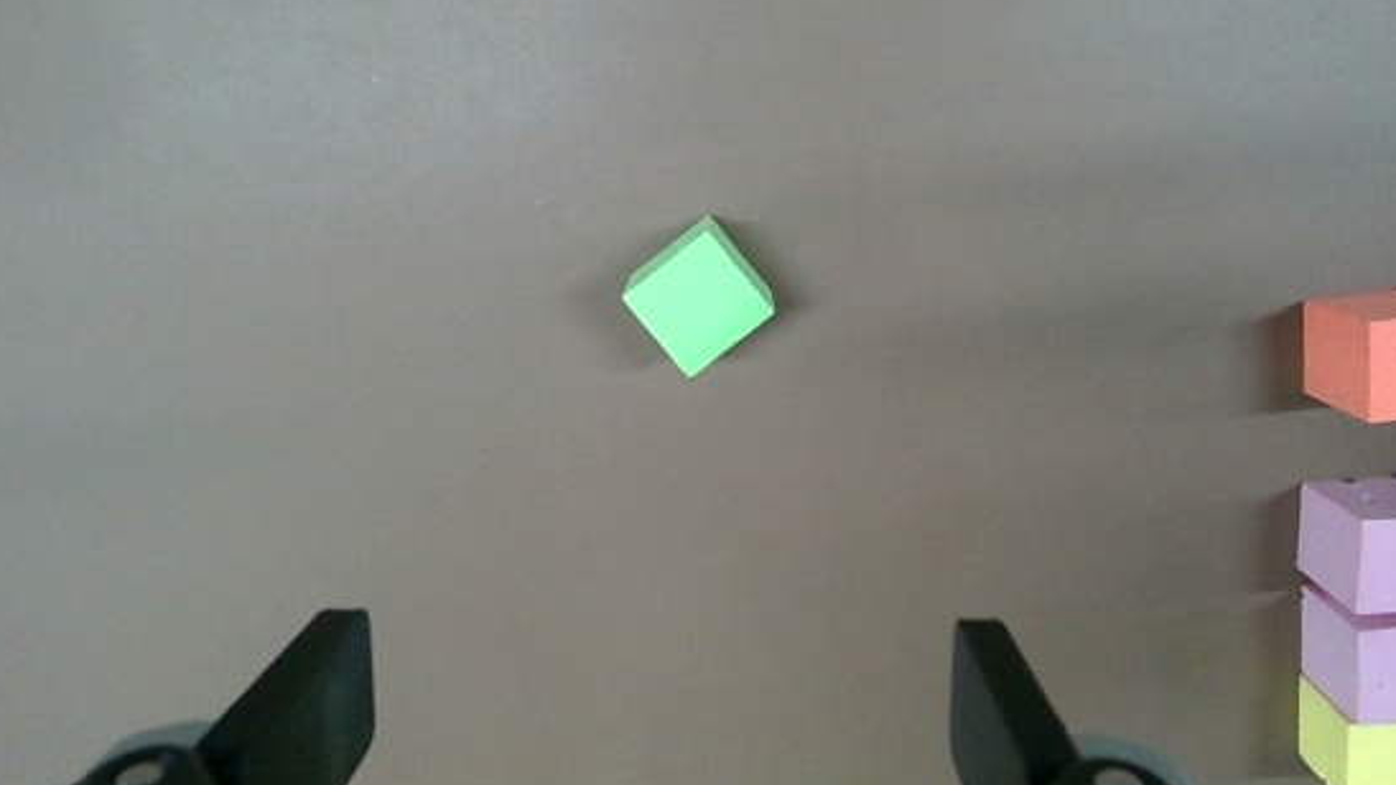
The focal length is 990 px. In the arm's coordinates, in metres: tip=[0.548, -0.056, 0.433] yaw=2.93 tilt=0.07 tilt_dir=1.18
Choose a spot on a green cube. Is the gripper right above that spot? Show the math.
Green cube: at (699, 296)
Where the gripper would land: (716, 300)
Offset right in the picture ≈ -0.010 m
Offset up in the picture ≈ 0.002 m
Picture right, in the arm's axes = (cos(yaw), sin(yaw)) = (cos(2.93), sin(2.93)) = (-0.978, 0.210)
Picture up, in the arm's axes = (-sin(yaw), cos(yaw)) = (-0.210, -0.978)
Move = offset right × picture right + offset up × picture up = -0.010 × (-0.978, 0.210) + 0.002 × (-0.210, -0.978) = (0.009, -0.004) m
Target = tip + move = (0.548, -0.056) + (0.009, -0.004) = (0.557, -0.060) m
Distance to move = √(0.009² + (-0.004)²) = 0.010 m
Lined up (within 0.02 m)? 0.010 < 0.02, so yes
